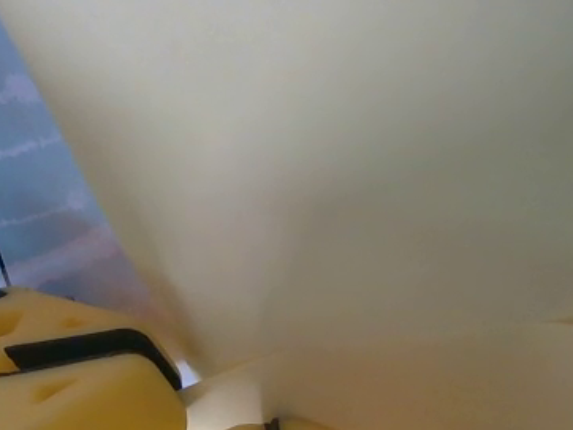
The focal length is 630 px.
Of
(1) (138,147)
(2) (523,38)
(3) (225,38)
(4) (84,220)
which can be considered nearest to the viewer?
(2) (523,38)

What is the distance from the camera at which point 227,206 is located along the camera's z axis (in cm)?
8.3

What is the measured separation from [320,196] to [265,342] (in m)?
0.028

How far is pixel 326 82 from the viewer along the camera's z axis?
6.3cm

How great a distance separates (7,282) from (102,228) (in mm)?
69

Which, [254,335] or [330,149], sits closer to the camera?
[330,149]

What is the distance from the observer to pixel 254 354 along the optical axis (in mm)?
92

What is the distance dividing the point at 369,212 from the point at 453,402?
2.2 centimetres

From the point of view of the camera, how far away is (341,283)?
0.073m

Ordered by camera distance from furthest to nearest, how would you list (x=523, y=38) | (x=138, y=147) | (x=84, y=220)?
(x=84, y=220), (x=138, y=147), (x=523, y=38)

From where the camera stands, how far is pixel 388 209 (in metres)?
0.064

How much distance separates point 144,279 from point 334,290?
4.5cm

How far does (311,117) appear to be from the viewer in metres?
0.066

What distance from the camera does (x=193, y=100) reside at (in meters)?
0.078

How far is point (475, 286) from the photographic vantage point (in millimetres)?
61

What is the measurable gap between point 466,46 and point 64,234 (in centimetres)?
9.5

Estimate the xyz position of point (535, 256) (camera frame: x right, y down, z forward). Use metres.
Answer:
(0.022, 0.004, 0.055)

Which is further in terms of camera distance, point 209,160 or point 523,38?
point 209,160

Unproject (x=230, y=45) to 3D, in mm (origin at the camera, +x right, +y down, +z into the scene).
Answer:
(-6, -19, 70)

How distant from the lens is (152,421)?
8.8 centimetres

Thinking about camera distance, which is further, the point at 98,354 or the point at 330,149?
the point at 98,354

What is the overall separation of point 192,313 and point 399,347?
42 mm

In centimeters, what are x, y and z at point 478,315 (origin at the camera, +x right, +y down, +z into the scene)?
(1.9, 1.0, 6.1)
